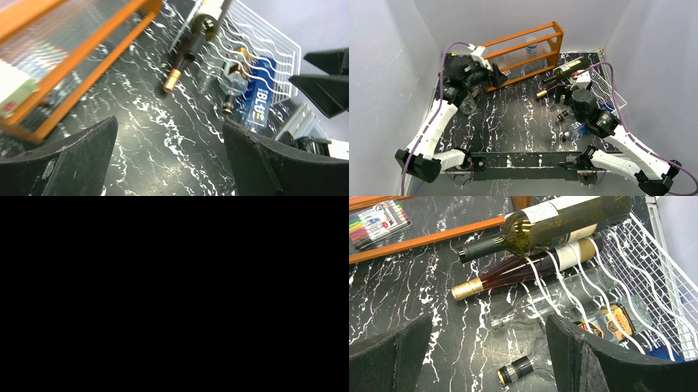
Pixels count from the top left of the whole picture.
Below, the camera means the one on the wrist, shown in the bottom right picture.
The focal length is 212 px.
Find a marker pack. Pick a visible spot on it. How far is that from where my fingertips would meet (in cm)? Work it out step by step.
Where the fingertips would meet: pixel (488, 319), depth ≈ 14.9 cm
Marker pack: pixel (376, 221), depth ≈ 51.4 cm
Forward = object depth − fingertip depth = 51.4 − 14.9 = 36.5 cm
Right of the fingertips ≈ -29.7 cm
Down from the fingertips ≈ -19.6 cm
Total distance = √(forward² + right² + down²) = √(36.5² + (-29.7)² + (-19.6)²) = 51.0 cm
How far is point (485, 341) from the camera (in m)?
0.420
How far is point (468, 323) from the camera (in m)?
0.436
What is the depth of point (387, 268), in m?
0.495
